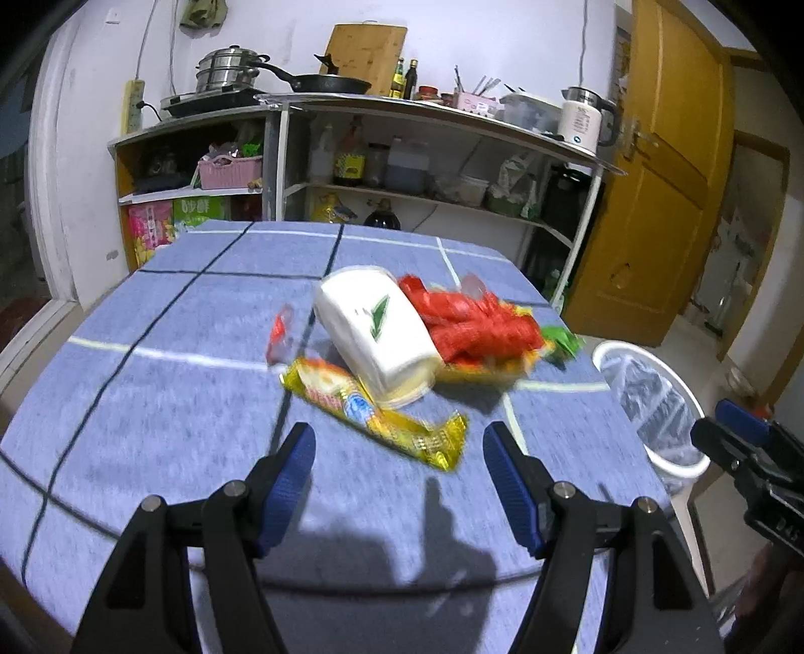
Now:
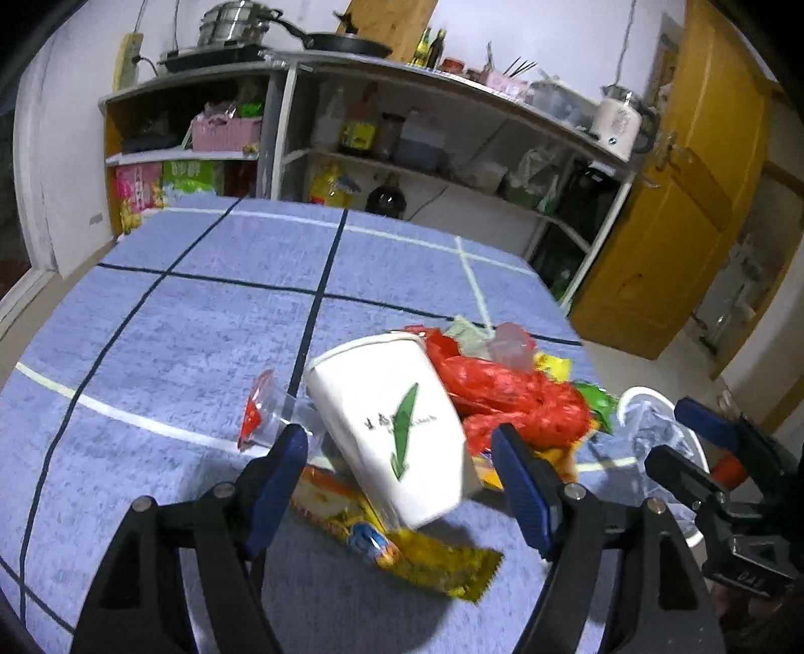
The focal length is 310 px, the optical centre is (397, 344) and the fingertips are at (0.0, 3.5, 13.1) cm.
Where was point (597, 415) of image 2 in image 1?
[557, 342]
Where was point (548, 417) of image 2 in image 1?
[499, 329]
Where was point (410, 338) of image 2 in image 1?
[384, 272]
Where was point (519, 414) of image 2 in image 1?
[473, 325]
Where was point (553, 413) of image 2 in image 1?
[503, 326]
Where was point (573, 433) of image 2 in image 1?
[524, 343]
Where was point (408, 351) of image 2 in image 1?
[383, 280]
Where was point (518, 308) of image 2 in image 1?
[491, 282]
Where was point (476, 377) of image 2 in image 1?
[437, 301]
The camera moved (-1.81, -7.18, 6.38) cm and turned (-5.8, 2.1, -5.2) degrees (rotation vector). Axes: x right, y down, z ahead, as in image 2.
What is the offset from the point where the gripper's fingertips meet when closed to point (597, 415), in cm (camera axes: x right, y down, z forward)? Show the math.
Match in image 1: (557, 342)
Lens distortion: too large to triangulate
Depth ~ 21.0 cm
Right of the camera ~ 16.4 cm
Down from the camera ~ 5.7 cm
From the fingertips = (right, down, depth) - fingertips = (16.4, 5.7, 21.0) - (0.0, 3.5, 13.1) = (16.4, 2.2, 7.9) cm
If I closed now, would that point be between the fingertips? no
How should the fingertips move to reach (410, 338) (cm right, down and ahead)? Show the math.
Match in image 1: (384, 272)
Lens distortion: small
With the camera's turn undone = (384, 272) rotated by (5.8, -2.1, 5.2) degrees = (380, 236)
Shift in y = 236 - 338 = -102 px
Pixels from centre = 236 - 344 = -108 px
Depth = (focal length * move down - pixels from centre * move ahead) / shift = (310 * (-7.18) - (-108) * 6.38) / (-102) = (-2225.8 - (-689.04)) / (-102) = -1536.76 / (-102) = 15.1 cm
Right of the camera = (x - centre x) * depth / focal length = (410 - 397) * 15.1 / 310 = 0.6 cm
Down from the camera = (y - centre y) * depth / focal length = (338 - 344) * 15.1 / 310 = -0.3 cm
From the fingertips = (right, down, depth) - fingertips = (0.6, -0.3, 15.1) - (0.0, 3.5, 13.1) = (0.6, -3.8, 2.0) cm
If I closed now, would that point be between the fingertips? no
